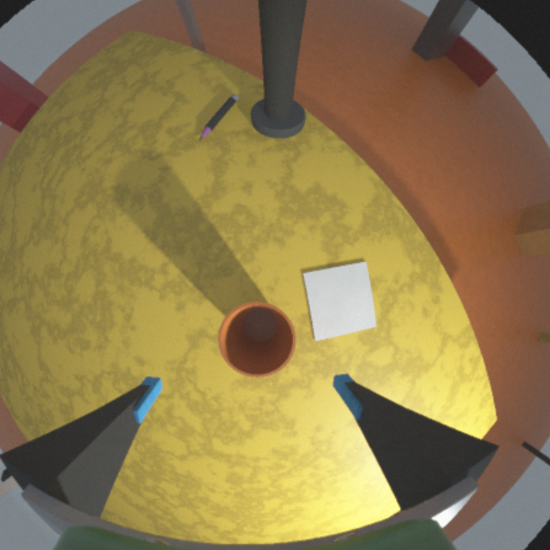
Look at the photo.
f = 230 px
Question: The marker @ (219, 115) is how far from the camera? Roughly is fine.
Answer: Close to 32 centimeters.

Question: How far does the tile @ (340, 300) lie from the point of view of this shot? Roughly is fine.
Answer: It's 32 centimeters away.

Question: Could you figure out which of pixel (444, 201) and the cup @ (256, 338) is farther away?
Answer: Pixel (444, 201) is the more distant one.

